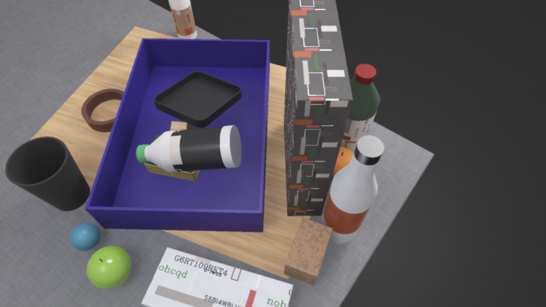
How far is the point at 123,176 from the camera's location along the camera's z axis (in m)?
0.65

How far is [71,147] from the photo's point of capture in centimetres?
68.6

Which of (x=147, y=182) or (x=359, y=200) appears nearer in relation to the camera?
(x=359, y=200)

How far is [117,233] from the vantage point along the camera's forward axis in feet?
1.95

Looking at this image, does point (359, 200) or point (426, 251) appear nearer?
point (359, 200)

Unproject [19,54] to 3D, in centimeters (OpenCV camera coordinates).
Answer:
(-57.3, -22.4, 82.8)

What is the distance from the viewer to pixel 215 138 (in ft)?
1.78

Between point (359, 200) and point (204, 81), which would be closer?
point (359, 200)

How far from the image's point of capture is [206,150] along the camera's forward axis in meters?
0.54

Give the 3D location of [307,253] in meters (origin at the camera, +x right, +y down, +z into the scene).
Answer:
(0.049, 0.143, 0.525)

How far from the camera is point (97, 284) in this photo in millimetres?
512

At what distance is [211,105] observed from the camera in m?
0.65

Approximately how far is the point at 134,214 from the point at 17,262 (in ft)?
0.68

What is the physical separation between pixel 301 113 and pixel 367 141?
3.34 inches

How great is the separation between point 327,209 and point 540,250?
1.32 m

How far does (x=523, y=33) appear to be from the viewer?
6.928 feet

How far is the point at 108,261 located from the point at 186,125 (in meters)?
0.24
